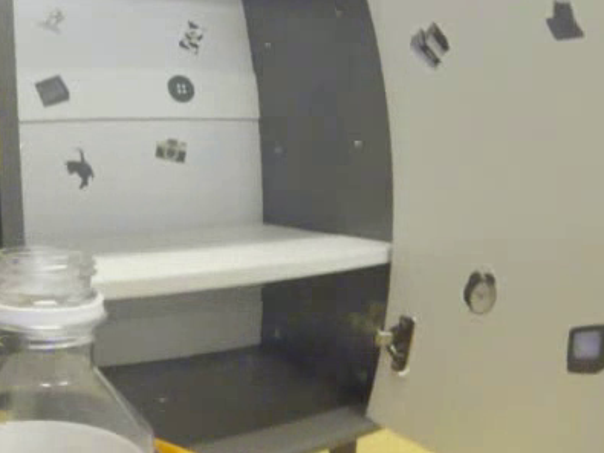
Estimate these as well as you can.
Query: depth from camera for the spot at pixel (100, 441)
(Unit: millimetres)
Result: 98
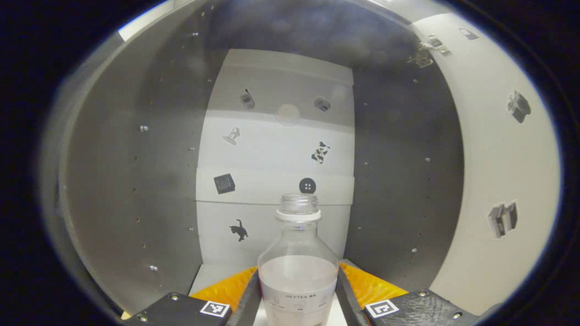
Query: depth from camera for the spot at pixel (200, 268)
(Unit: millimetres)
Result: 286
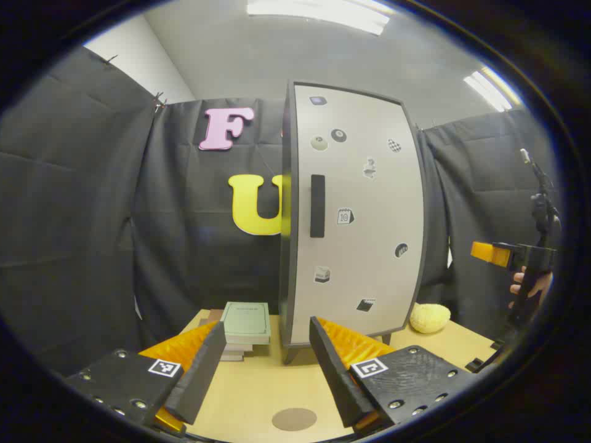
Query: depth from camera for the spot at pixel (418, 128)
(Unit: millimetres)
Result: 1185
